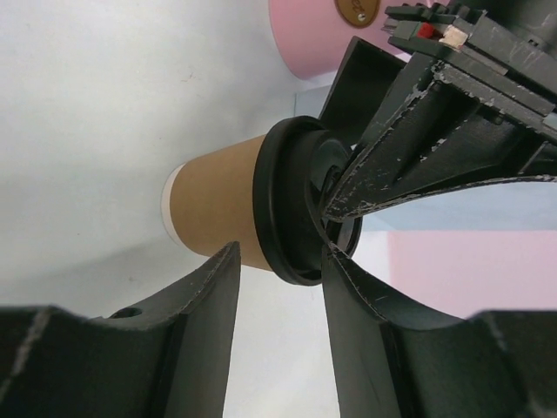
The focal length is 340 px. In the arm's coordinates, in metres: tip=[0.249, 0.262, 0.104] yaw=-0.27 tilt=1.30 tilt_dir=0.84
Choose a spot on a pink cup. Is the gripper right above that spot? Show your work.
Pink cup: pixel (312, 32)
Going straight down, the gripper lands at: (273, 250)
Gap right in the image ≈ 0.126 m
Gap up in the image ≈ 0.203 m
Image right, in the arm's axes = (cos(yaw), sin(yaw)) = (cos(-0.27), sin(-0.27)) = (0.964, -0.267)
Image up, in the arm's axes = (-sin(yaw), cos(yaw)) = (0.267, 0.964)
Move = gap right * image right + gap up * image up = 0.126 * (0.964, -0.267) + 0.203 * (0.267, 0.964) = (0.176, 0.162) m
Target = tip + move = (0.249, 0.262) + (0.176, 0.162) = (0.425, 0.424) m
Distance to move = sqrt(0.176^2 + 0.162^2) = 0.239 m
Lined up (within 0.02 m)? 0.239 >= 0.02, so no
